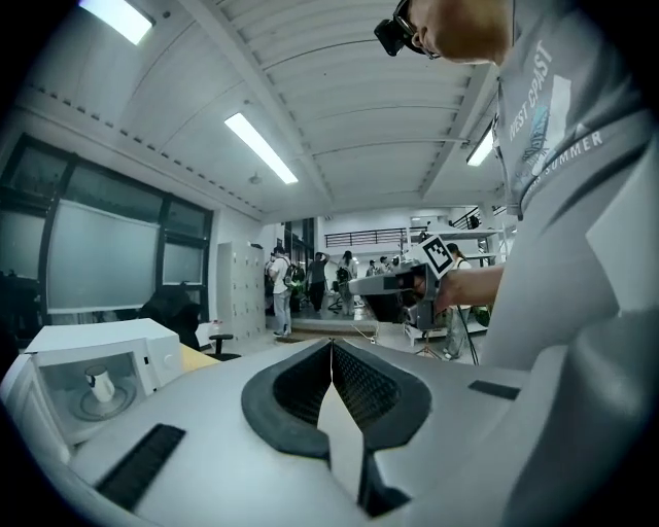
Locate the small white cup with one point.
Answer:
[102,386]

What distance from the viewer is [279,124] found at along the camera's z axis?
127.7 centimetres

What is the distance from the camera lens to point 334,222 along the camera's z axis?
17.292 ft

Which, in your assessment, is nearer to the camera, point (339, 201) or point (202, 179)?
point (202, 179)

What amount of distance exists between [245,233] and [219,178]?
1398 millimetres

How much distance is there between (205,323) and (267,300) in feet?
5.27

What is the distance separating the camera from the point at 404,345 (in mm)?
2239

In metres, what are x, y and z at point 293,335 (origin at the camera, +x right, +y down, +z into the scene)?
(-0.793, 1.484, 3.118)

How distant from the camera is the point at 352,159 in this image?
2.21 m

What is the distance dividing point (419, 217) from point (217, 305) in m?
5.87

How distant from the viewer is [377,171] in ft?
8.31

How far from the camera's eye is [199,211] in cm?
254.1

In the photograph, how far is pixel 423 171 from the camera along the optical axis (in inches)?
95.46

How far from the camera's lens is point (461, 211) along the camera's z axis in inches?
171.62

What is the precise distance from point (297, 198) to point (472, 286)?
3644 mm

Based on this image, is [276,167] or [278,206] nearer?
[276,167]

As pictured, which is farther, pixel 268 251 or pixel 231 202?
pixel 268 251

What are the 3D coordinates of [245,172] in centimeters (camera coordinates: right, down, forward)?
(-147.1, -160.2, 226.1)
